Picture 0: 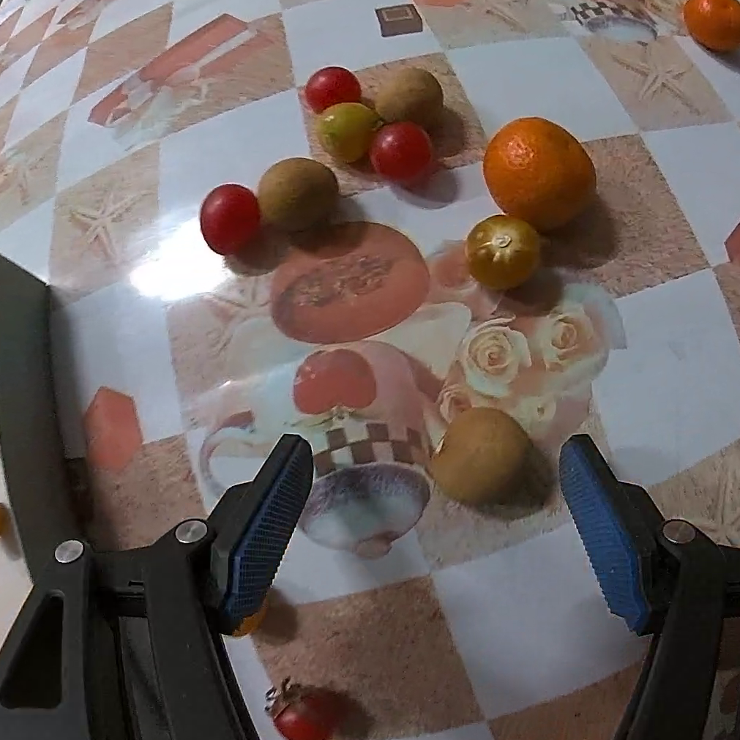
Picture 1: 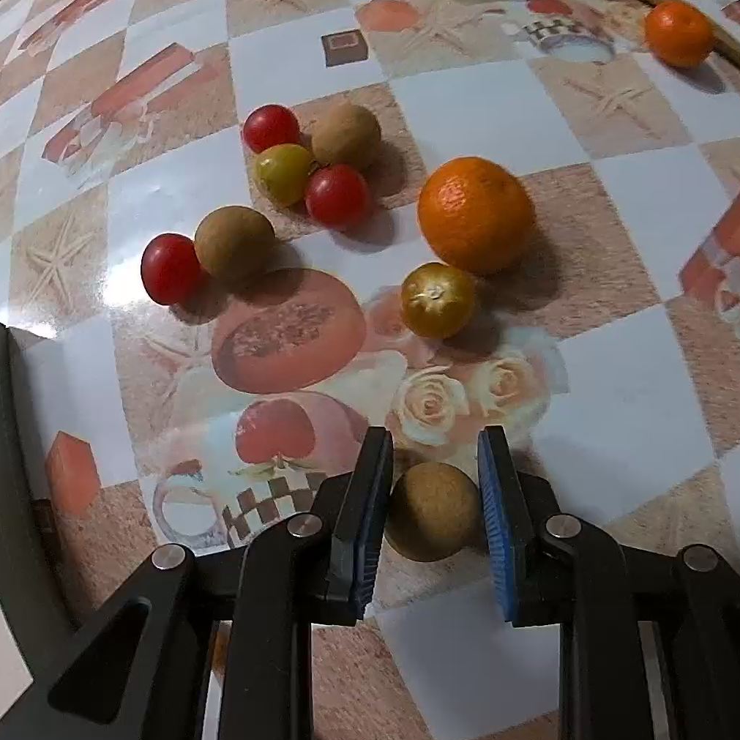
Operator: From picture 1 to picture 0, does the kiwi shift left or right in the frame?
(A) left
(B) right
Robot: (B) right
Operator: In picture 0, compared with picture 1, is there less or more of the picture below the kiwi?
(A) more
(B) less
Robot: (B) less
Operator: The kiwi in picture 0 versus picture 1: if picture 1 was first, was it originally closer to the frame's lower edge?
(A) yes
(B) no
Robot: (B) no
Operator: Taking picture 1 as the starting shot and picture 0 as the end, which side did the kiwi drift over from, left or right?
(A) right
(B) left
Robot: (B) left
